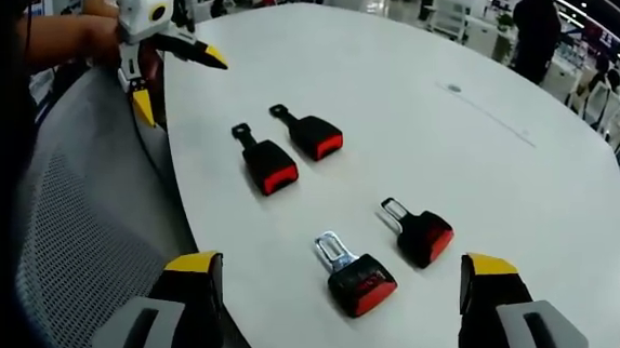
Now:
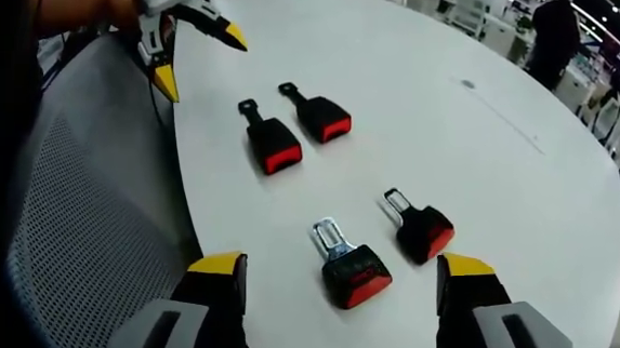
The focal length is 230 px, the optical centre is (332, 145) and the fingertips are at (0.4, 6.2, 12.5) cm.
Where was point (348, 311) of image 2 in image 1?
[357, 319]
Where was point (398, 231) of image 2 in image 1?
[398, 238]
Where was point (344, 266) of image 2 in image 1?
[349, 277]
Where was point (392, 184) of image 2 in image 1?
[388, 194]
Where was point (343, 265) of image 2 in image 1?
[348, 275]
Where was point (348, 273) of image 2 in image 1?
[354, 283]
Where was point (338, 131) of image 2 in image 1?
[331, 147]
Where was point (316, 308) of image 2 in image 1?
[325, 318]
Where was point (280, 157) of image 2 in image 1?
[277, 177]
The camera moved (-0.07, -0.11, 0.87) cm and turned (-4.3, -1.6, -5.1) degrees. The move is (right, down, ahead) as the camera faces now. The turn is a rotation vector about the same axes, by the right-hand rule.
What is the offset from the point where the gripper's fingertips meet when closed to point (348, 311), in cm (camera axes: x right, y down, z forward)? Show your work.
In image 1: (357, 319)
Lens distortion: too large to triangulate
Depth ≈ 17.0 cm
Right of the camera ≈ 1.5 cm
Down from the camera ≈ 15.3 cm
Offset = (right, down, depth) - fingertips = (1.5, 15.3, 17.0) - (0.4, 6.2, 12.5) = (1.1, 9.1, 4.5) cm
Would the fingertips close on that exact spot? no
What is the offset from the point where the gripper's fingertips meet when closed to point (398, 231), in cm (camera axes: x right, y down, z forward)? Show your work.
In image 1: (398, 238)
Lens distortion: small
Without the rotation = (398, 238) rotated by (4.3, 1.6, 5.1) degrees = (395, 225)
Disparity in y = 225 - 231 = -6 px, too small to triangulate
Depth ≈ 22.2 cm
Right of the camera ≈ 6.9 cm
Down from the camera ≈ 9.1 cm
Offset = (right, down, depth) - fingertips = (6.9, 9.1, 22.2) - (0.4, 6.2, 12.5) = (6.5, 2.9, 9.7) cm
Would the fingertips close on that exact spot? no
